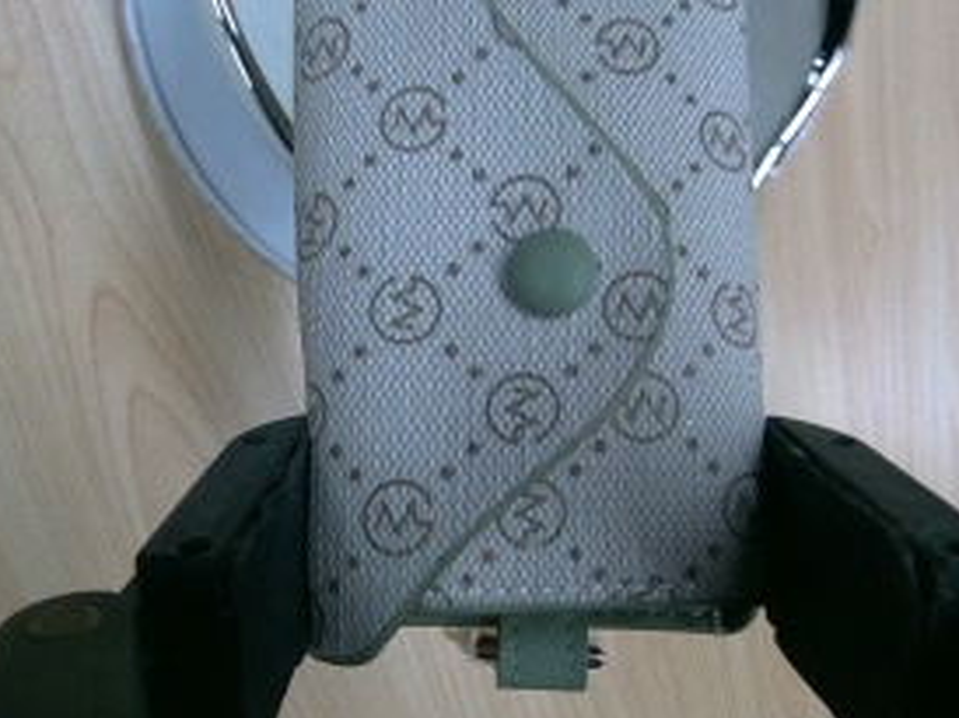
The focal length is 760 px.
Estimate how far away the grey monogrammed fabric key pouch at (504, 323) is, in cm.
8.4
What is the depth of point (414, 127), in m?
0.081
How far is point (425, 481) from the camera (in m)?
0.080
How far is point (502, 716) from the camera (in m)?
0.285
